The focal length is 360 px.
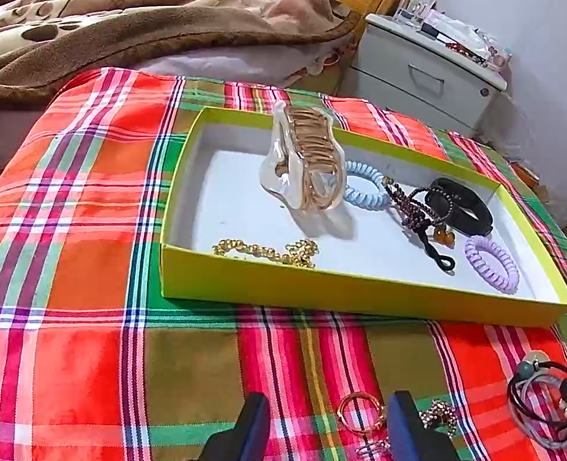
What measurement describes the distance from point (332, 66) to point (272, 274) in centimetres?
90.8

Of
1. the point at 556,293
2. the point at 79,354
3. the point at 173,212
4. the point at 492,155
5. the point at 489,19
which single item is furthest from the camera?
the point at 489,19

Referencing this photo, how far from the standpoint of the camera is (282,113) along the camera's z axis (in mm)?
228

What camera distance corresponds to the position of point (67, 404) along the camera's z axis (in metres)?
0.115

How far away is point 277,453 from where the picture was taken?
0.125 metres

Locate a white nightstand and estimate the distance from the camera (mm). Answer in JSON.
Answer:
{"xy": [427, 74], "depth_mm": 838}

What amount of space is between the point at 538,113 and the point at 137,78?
4.446 ft

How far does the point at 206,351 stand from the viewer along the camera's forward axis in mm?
148

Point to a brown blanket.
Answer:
(39,39)

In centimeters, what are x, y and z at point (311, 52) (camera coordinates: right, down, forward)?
(5.1, -41.2, 75.6)

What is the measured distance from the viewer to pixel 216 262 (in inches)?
5.92

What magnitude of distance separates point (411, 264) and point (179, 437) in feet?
0.574

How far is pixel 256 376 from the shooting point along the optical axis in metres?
0.146

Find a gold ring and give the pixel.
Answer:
(361, 414)

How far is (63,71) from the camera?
1.246 ft

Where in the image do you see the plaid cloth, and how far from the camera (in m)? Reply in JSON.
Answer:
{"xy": [68, 374], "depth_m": 0.124}

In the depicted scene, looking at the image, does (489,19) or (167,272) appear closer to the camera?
(167,272)

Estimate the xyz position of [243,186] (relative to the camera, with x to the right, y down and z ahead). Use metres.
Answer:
(-0.027, -0.030, 0.242)

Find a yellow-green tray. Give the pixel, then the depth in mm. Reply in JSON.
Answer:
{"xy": [344, 295], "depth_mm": 171}

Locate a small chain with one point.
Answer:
(439, 414)

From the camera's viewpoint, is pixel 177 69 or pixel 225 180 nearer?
pixel 225 180

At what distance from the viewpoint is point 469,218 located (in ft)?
0.873

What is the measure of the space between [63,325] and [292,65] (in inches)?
27.74
